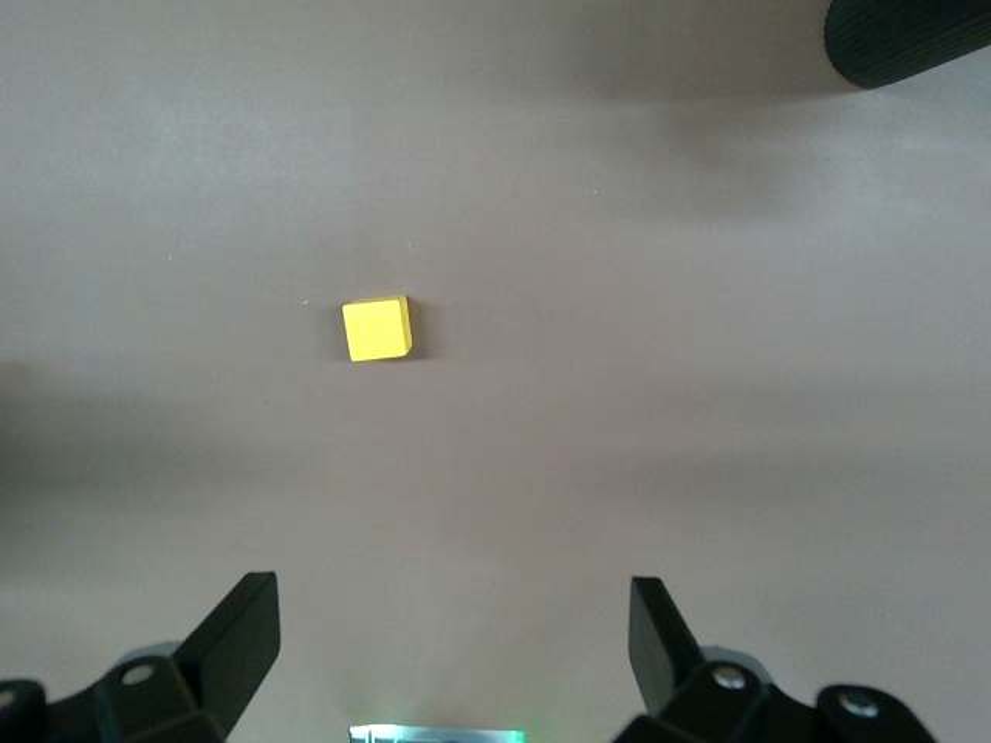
What depth does the camera see the block seen at (377, 324) at in meters?
0.512
how far sideways is the block seen at (377, 324) from the tool tip
(in meters) Positive means right.
-0.090
How much up-down offset separates the block seen at (377, 324) from the TCP's approach line in the tool frame in meters? Count down as positive.
-0.061
